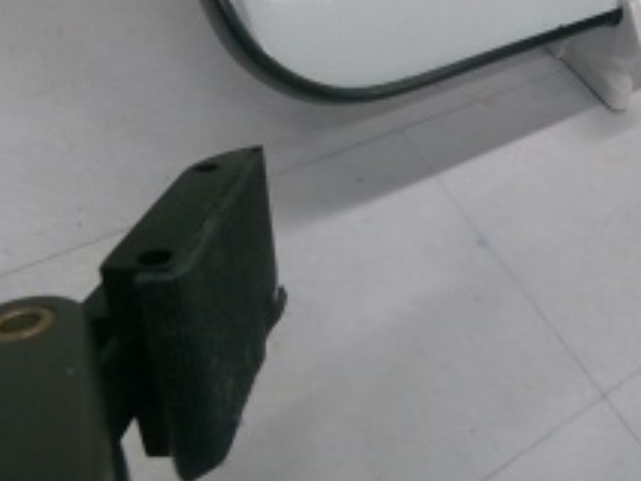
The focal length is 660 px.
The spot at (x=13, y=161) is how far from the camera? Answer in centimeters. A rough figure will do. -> 17 cm
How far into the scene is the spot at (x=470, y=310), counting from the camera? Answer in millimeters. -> 159 mm
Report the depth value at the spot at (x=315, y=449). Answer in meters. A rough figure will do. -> 0.14 m
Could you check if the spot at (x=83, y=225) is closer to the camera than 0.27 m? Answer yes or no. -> yes
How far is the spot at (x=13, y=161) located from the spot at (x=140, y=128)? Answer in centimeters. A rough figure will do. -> 3 cm
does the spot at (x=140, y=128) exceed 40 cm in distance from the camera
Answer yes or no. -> no
